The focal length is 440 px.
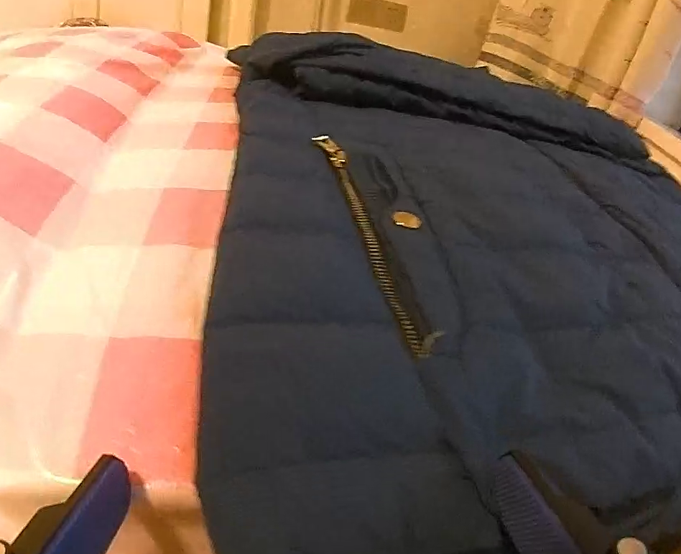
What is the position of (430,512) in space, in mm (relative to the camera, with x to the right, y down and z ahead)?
(23, 56, 95)

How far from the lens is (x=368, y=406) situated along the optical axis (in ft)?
0.383

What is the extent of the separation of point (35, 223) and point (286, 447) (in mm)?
163

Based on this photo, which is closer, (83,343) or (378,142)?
(83,343)

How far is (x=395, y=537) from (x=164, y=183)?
21.0 cm

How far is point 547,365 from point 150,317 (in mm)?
141

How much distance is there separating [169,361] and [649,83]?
90.7cm

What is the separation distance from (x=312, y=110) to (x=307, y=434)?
276mm

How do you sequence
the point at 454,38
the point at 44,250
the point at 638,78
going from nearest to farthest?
the point at 44,250, the point at 638,78, the point at 454,38

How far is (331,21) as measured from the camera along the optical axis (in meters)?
1.144

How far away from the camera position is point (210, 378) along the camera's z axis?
11.9cm

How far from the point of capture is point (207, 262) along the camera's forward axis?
0.582ft

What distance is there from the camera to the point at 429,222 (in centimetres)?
20.9

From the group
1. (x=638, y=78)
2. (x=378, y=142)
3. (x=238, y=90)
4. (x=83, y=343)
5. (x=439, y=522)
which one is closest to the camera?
(x=439, y=522)

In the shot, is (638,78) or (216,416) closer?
(216,416)

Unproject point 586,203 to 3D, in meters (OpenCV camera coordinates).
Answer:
(0.171, -0.055, 0.273)

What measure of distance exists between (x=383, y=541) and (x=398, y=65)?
14.56 inches

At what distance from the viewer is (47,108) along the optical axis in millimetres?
239

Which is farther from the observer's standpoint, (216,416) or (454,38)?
(454,38)

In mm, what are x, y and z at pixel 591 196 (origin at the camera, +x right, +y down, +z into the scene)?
(192, -67, 299)

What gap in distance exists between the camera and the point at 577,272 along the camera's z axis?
0.193m

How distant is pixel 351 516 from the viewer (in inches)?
3.63

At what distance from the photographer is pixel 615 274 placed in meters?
0.201
